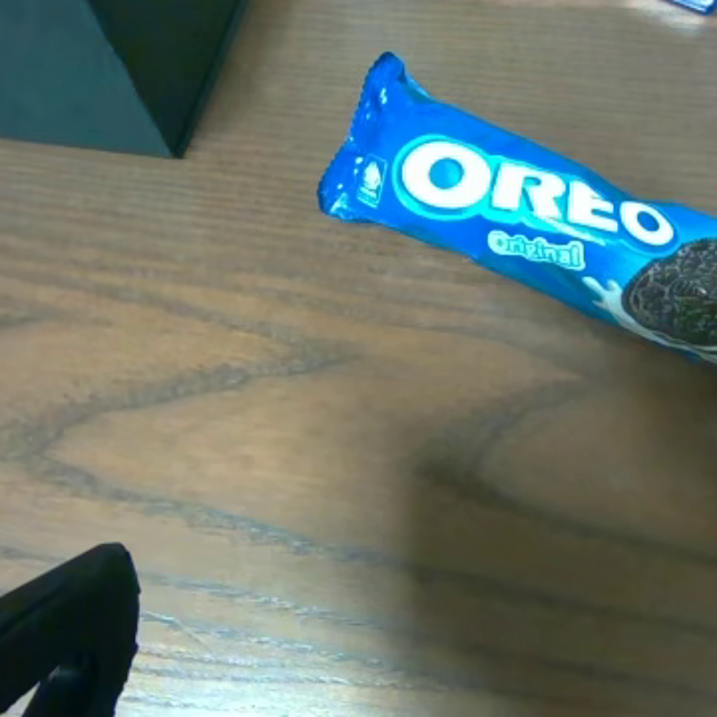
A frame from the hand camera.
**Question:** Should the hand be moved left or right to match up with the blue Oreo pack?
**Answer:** right

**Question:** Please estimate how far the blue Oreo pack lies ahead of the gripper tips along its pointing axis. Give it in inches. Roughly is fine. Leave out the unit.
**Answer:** 5

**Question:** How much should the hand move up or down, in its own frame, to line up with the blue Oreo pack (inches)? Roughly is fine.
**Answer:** up by 1

